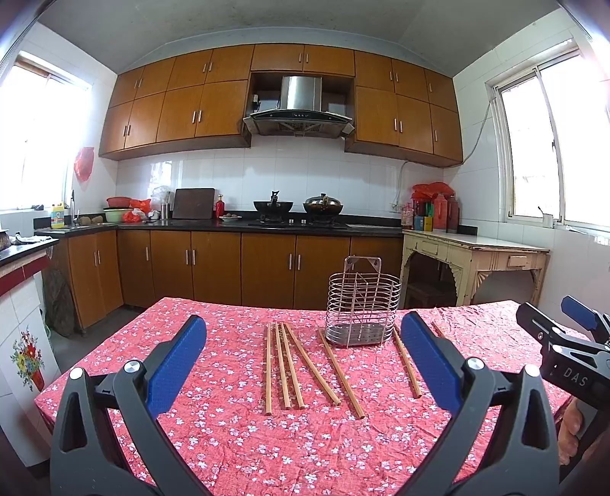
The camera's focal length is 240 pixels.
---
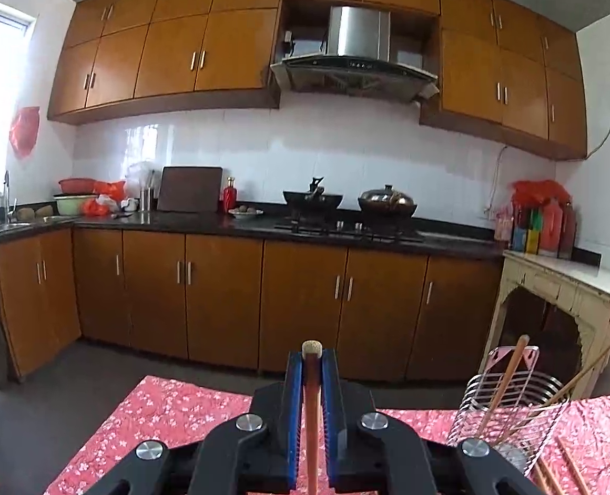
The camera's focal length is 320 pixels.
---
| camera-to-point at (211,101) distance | 1.73 m |
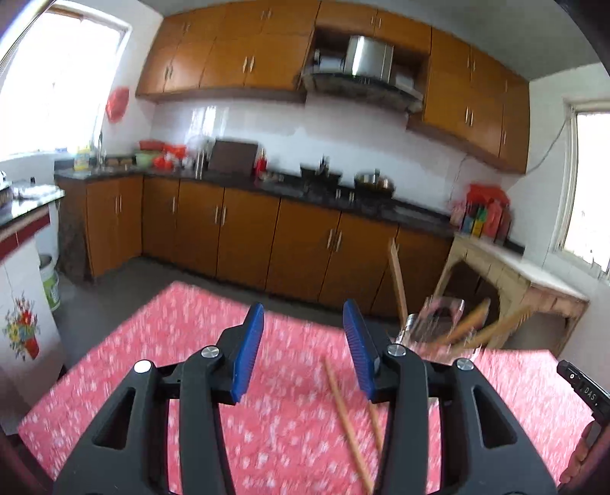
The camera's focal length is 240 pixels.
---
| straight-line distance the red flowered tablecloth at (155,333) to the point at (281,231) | 1.17 m |
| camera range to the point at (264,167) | 1.84 m |
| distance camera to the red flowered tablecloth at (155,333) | 0.34 m |
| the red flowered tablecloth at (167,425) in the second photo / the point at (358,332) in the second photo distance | 1.22 m |
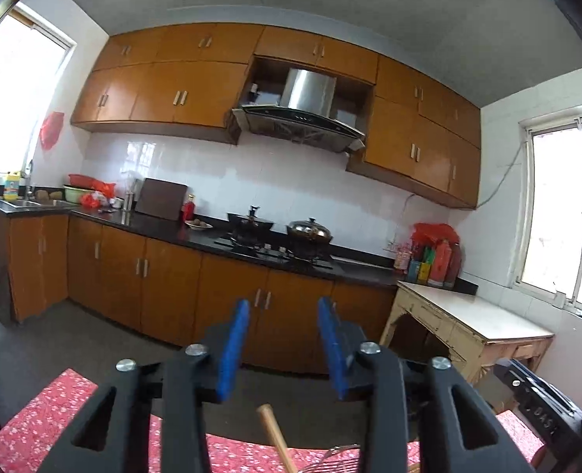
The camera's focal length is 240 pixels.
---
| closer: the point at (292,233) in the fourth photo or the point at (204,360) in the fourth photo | the point at (204,360) in the fourth photo |
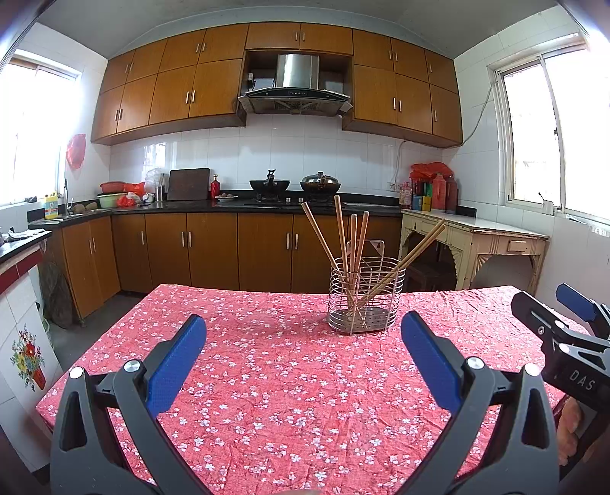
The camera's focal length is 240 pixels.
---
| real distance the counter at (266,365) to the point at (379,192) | 2.07 m |
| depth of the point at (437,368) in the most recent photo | 0.07 m |
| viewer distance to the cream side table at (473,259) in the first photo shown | 0.83 m |
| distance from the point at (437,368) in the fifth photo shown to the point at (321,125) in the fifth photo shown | 2.20 m |
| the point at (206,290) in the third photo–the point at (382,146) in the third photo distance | 1.76 m |
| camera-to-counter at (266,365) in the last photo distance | 0.33 m |
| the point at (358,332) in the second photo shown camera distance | 1.48 m |
